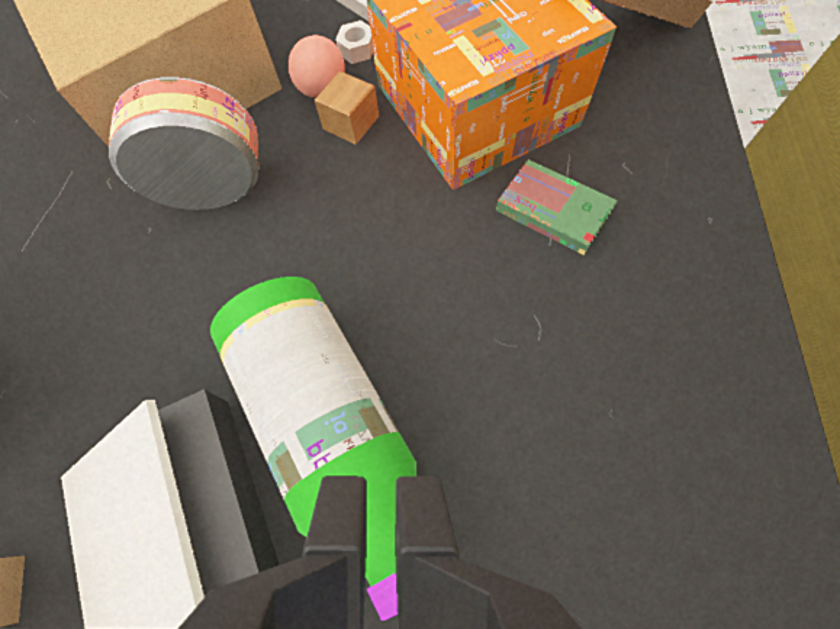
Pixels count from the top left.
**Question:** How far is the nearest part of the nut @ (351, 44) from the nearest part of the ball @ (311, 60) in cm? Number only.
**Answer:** 1.3

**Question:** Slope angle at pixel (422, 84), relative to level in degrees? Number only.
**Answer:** 90

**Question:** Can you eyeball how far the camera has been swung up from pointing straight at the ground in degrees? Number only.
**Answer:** 22

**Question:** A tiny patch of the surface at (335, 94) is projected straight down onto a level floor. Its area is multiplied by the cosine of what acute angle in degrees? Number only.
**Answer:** 0

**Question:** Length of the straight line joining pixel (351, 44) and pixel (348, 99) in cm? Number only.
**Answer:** 7.2

